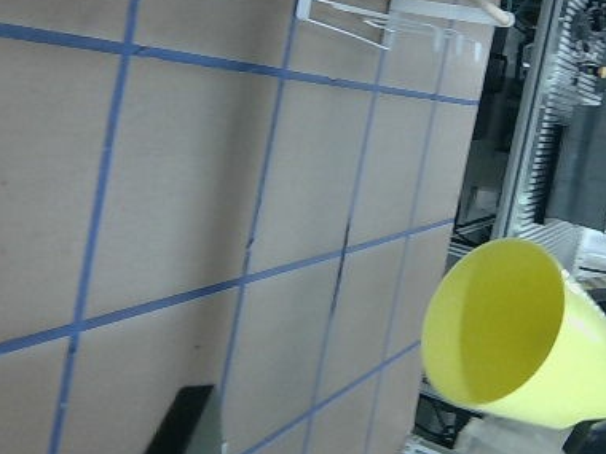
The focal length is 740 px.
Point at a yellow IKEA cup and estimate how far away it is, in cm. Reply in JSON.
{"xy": [519, 344], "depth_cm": 32.6}
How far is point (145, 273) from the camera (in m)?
0.688
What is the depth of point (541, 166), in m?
2.103
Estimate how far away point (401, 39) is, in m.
1.086
